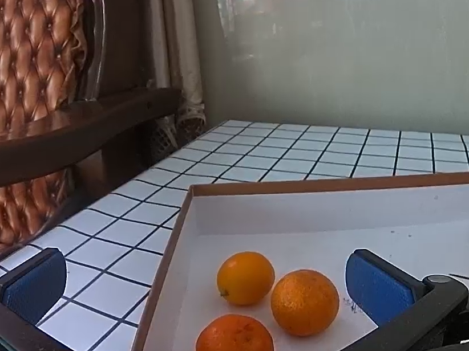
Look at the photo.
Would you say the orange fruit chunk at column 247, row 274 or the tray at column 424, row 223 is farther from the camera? tray
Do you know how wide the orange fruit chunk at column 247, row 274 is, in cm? 3.7
